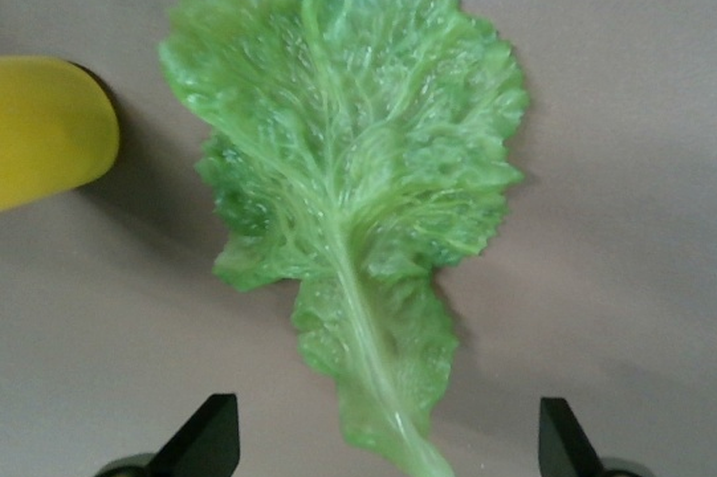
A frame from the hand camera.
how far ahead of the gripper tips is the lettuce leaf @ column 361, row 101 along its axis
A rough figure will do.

1 centimetre

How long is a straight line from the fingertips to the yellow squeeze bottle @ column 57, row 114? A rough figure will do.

14 centimetres

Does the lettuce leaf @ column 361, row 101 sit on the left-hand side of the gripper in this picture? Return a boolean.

true

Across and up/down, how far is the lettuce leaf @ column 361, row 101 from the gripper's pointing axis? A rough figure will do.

left: 1 centimetre, up: 10 centimetres

